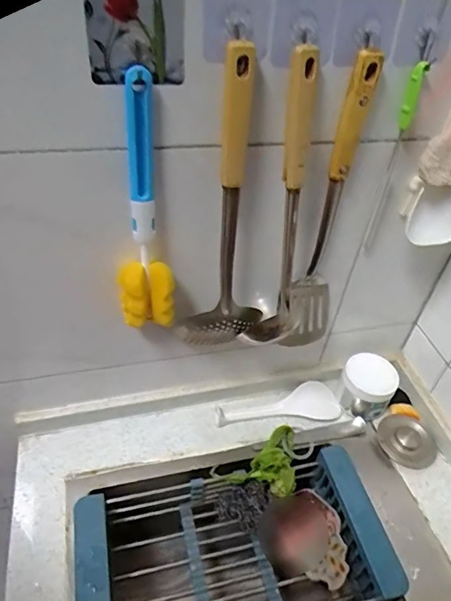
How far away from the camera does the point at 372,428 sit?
0.684 m

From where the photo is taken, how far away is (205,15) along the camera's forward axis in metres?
0.342

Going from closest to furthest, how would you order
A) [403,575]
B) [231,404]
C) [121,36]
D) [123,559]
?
[121,36] < [403,575] < [123,559] < [231,404]

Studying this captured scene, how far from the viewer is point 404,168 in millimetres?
494

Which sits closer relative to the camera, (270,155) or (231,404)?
(270,155)

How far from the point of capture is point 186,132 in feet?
1.368

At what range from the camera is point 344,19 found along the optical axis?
15.01 inches

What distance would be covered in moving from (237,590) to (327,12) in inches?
25.82

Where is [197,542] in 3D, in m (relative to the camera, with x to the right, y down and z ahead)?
(-0.038, 0.338, 0.630)

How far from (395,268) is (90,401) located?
0.460 metres

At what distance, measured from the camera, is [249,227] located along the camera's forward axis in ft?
1.590

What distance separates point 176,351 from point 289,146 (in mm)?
318

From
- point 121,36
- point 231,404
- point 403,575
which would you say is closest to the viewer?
point 121,36

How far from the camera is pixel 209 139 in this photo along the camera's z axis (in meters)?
0.438

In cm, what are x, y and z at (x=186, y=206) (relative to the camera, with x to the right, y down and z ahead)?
(-4.0, -9.5, 45.6)

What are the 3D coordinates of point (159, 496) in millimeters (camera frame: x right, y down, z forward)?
(-90, 268, 618)

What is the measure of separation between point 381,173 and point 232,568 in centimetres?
53.7

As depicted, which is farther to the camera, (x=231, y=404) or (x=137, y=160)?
(x=231, y=404)

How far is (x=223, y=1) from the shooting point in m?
0.343

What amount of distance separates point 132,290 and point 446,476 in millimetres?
513

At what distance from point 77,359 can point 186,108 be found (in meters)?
0.336

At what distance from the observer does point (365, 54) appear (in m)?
0.384

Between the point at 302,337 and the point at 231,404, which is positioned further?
the point at 231,404
